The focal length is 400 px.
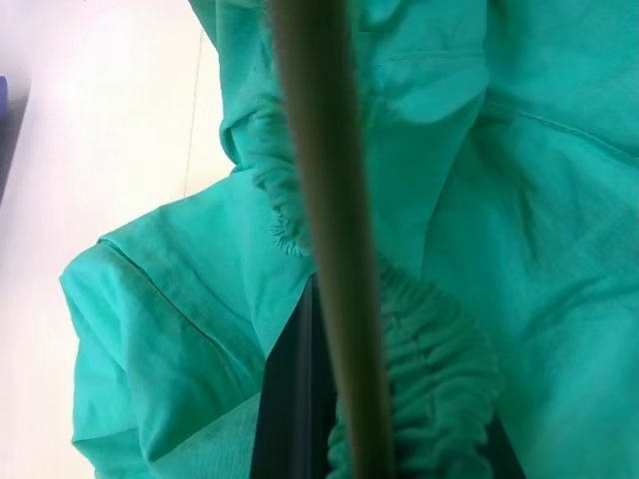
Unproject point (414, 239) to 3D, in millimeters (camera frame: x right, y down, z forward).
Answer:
(29, 0, 119)

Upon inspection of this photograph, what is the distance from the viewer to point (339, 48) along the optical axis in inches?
3.15

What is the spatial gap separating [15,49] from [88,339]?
1.268ft

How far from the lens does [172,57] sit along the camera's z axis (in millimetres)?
263

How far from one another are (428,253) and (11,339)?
1.003 feet

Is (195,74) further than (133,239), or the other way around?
(195,74)

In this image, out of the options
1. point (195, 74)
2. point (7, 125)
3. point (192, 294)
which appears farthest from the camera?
point (7, 125)

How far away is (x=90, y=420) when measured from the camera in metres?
0.13

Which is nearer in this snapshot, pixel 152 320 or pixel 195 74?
pixel 152 320

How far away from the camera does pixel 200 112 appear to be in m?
0.24

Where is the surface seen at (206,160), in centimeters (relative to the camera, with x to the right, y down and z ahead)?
(-6.6, -4.7, 22.9)

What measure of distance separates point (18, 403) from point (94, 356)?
0.616 ft

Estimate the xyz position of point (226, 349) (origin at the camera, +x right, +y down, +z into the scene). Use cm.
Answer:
(-2.8, 3.2, 11.7)

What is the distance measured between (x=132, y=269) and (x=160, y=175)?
133 millimetres

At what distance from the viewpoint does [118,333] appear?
12.5 cm

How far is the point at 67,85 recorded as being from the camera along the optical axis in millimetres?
317

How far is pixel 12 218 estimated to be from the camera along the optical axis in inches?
12.27

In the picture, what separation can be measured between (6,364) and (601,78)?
36.9cm

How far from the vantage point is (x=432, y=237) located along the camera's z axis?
12.2cm

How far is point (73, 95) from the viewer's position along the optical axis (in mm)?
309

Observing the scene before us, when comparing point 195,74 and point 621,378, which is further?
point 195,74

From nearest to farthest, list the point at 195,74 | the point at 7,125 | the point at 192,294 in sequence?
1. the point at 192,294
2. the point at 195,74
3. the point at 7,125

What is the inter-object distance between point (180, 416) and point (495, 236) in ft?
0.34
